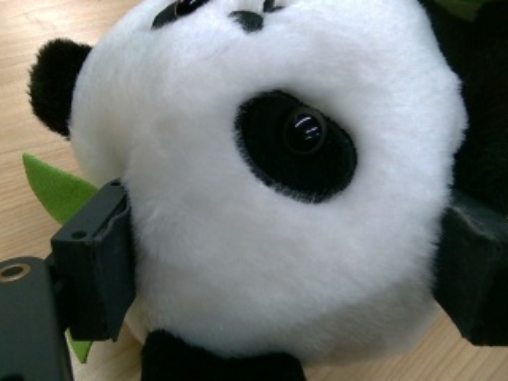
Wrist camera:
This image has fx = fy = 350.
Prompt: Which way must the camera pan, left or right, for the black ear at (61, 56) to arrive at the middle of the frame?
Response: left

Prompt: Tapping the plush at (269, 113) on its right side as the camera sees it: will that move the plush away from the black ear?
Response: no

